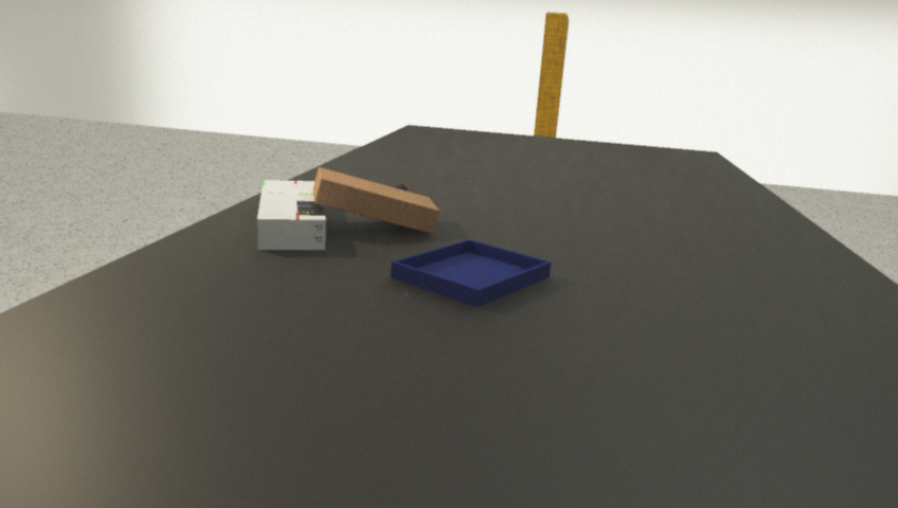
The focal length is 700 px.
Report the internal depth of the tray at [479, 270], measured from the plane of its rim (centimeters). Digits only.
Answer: 0.9
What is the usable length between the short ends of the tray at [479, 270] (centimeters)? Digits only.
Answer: 8.0
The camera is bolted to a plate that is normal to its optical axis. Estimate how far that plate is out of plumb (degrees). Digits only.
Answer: 17
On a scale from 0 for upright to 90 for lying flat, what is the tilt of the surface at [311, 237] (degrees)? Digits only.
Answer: 0
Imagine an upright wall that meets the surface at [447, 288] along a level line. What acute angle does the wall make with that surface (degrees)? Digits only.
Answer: 0
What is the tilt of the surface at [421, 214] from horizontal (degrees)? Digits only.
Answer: 90
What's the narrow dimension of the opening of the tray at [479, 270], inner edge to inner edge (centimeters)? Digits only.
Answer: 6.7
